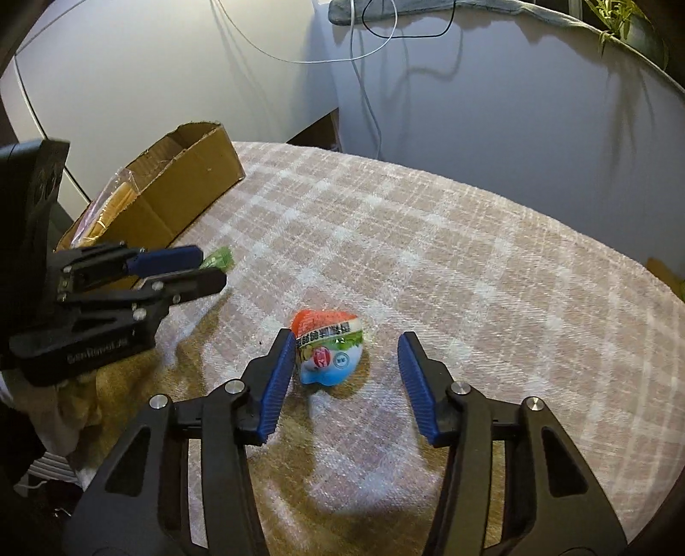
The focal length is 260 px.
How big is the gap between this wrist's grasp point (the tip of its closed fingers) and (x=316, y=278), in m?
0.048

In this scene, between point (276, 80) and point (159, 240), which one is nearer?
point (159, 240)

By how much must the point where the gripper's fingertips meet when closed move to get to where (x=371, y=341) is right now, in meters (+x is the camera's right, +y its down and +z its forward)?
(0.013, 0.000, 0.003)

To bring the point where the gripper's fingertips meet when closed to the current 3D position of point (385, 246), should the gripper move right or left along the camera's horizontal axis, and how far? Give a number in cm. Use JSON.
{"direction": "right", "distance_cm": 2.4}

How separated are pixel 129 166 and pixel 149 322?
1.023 ft

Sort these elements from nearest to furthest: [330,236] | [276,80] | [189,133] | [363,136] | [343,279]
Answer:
[343,279], [330,236], [189,133], [276,80], [363,136]

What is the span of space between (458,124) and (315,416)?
0.621m

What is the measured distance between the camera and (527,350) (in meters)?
0.109

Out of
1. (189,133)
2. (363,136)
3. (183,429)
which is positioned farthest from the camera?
(363,136)

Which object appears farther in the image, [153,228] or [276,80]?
[276,80]

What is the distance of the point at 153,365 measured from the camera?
14.2 centimetres

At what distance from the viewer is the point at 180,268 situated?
0.553ft

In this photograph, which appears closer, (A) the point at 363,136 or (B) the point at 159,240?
(B) the point at 159,240

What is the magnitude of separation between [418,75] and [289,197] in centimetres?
49.3

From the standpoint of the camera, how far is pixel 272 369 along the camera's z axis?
0.085 meters

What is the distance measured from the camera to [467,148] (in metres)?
0.530

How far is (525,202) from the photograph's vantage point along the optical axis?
0.525 meters

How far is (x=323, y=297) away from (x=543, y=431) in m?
0.128

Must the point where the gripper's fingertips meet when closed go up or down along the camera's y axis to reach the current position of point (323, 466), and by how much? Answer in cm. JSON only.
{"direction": "down", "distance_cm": 5.6}

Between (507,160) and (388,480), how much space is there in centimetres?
63.3

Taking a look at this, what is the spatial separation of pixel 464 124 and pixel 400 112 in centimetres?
16.3

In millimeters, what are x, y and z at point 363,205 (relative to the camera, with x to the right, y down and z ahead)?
(14, -48, 190)

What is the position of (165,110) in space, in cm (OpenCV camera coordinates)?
(-29.8, -26.6, 30.1)

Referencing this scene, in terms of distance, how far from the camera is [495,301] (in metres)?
0.129

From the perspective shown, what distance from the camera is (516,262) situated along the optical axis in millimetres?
139

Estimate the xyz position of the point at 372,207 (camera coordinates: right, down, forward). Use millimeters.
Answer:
(20, -46, 187)

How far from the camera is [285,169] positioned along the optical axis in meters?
0.239
